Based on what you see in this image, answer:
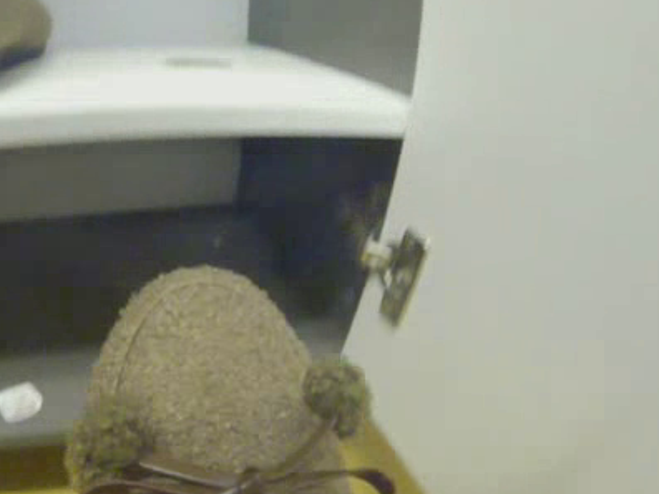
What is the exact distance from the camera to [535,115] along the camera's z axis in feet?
0.736

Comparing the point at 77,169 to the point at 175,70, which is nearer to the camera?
the point at 175,70

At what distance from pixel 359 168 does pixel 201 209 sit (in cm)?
27.4

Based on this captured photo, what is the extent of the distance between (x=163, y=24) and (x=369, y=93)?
0.689 ft

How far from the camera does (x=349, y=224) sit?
379mm

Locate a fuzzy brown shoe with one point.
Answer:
[219, 431]

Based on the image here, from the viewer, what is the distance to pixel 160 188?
1.815ft

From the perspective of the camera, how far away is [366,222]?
358mm

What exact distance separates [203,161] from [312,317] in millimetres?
247

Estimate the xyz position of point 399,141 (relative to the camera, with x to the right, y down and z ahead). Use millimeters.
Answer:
(45, -70, 319)

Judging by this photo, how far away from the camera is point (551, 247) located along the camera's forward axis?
0.734ft

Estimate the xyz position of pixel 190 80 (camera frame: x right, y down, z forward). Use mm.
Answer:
(-65, -98, 261)

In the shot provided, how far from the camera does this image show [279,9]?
0.415m

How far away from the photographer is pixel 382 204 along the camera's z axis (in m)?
0.338

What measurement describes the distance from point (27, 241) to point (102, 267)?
3.53 inches

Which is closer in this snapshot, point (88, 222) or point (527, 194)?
point (527, 194)

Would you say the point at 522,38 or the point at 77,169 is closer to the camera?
the point at 522,38

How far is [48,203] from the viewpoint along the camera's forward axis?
494mm

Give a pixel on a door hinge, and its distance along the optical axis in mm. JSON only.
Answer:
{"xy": [397, 271], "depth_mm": 316}
